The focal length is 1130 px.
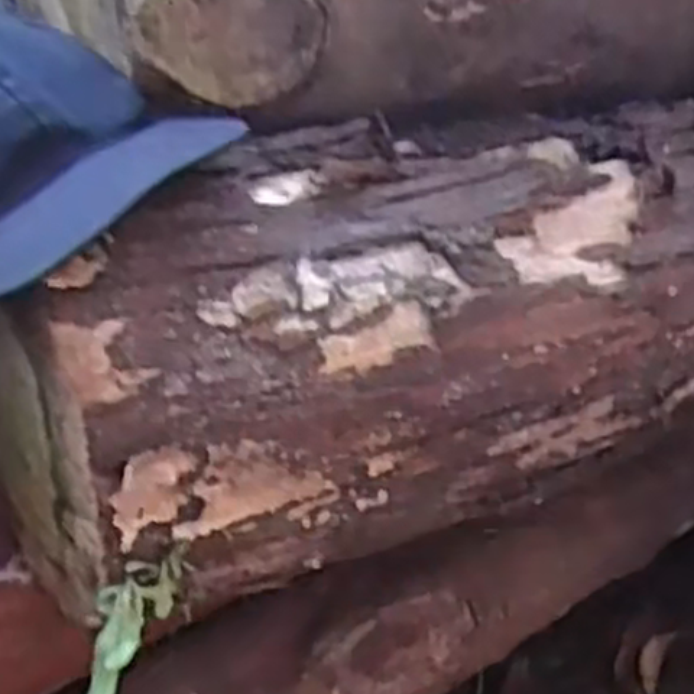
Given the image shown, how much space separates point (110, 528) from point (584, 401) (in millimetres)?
286

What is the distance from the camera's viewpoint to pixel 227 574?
597mm

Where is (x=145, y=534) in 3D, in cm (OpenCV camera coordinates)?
(-9.4, 8.8, 53.4)

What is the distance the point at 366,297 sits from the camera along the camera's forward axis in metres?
0.59

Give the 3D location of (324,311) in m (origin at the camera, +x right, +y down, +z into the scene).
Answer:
(-0.011, -0.017, 0.574)

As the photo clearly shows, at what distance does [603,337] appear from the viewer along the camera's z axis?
2.165 feet

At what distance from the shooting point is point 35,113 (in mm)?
551

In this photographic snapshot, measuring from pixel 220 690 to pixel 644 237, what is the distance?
41.0cm

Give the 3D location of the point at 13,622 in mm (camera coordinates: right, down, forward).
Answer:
(-198, 164, 684)

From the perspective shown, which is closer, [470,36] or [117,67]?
[117,67]

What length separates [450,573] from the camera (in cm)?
83.2

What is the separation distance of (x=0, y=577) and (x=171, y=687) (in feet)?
0.49

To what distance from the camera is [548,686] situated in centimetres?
102.6

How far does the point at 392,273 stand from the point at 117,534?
0.640 ft

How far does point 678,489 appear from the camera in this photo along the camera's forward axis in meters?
0.93

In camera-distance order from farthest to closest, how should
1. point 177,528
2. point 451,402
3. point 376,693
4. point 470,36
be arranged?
point 376,693, point 470,36, point 451,402, point 177,528

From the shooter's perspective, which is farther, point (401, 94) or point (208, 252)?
point (401, 94)

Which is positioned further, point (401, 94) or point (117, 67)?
point (401, 94)

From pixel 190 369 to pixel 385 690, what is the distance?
359 mm

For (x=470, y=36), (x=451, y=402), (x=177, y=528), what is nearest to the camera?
(x=177, y=528)

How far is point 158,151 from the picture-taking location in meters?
0.55

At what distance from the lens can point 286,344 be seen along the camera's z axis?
55.9 centimetres

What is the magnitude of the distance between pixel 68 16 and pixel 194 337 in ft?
0.86
